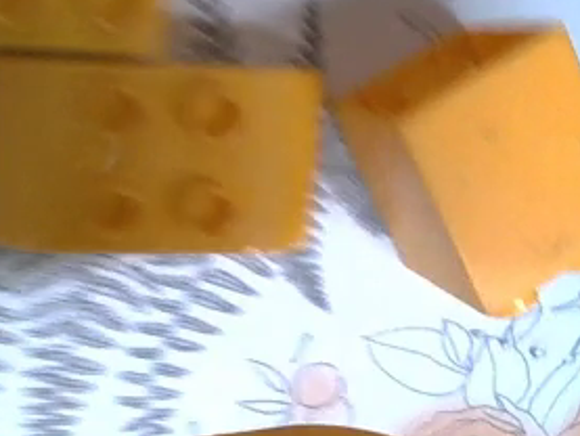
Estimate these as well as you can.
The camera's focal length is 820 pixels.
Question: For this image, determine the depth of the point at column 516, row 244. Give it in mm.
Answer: I'd estimate 142 millimetres.

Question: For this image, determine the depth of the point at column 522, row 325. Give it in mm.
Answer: I'd estimate 184 millimetres.

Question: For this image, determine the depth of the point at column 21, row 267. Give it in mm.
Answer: I'd estimate 148 millimetres.

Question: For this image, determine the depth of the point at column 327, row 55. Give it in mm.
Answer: I'd estimate 158 millimetres.

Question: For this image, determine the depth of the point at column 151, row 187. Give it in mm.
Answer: I'd estimate 133 millimetres.

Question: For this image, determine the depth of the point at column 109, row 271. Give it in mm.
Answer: I'd estimate 154 millimetres.

